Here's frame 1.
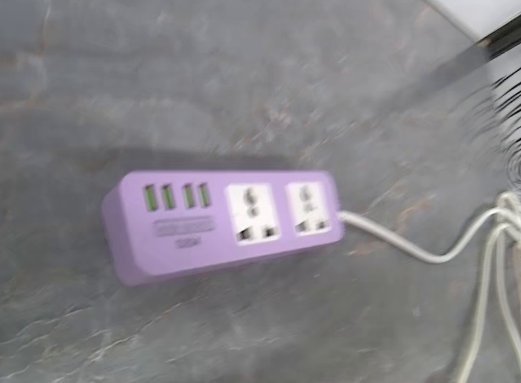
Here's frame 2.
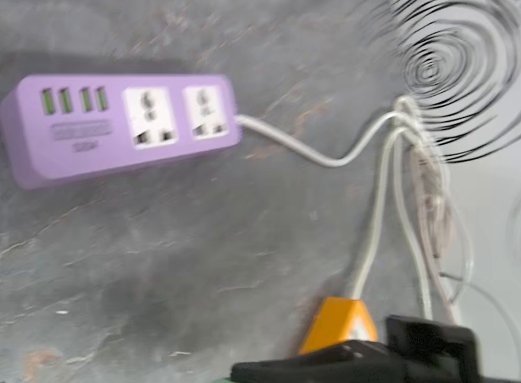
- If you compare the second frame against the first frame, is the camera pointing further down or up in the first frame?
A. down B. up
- B.
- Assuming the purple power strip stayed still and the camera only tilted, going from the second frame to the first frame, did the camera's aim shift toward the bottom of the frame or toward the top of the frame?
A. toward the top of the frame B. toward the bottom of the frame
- A.
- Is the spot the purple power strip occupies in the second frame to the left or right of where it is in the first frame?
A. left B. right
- A.
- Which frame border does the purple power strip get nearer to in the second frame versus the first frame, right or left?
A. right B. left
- B.
